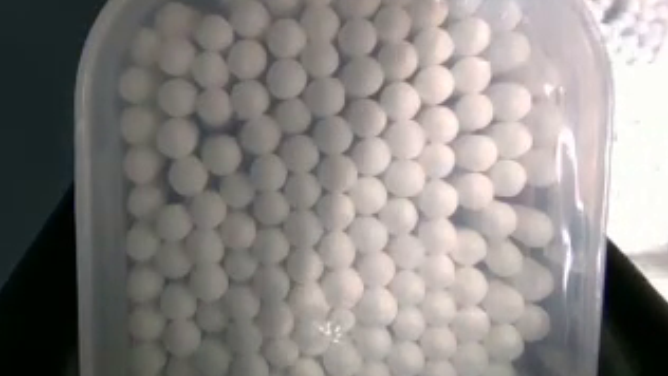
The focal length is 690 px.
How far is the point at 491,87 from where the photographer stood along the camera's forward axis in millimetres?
102

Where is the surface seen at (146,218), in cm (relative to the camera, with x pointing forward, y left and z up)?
(9.8, 2.7, -0.4)

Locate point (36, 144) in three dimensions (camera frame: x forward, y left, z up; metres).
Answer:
(0.286, 0.128, 0.019)

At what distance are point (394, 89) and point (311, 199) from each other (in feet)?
0.064

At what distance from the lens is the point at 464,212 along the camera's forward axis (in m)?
0.103

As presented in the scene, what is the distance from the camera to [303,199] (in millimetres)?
100

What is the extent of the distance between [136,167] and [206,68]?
0.68 inches

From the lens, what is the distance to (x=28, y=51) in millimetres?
296

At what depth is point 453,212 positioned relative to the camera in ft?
0.337

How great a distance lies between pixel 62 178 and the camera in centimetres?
28.2

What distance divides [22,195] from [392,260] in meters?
0.226

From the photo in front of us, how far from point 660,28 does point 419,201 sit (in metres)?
0.138

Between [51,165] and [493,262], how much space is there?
0.231 meters

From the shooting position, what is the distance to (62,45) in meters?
0.297

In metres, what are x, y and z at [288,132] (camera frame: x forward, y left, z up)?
(0.099, 0.007, 0.008)

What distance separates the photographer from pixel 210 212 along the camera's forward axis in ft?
0.323

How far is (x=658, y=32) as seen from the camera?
206 mm

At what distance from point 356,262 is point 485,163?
0.023 metres
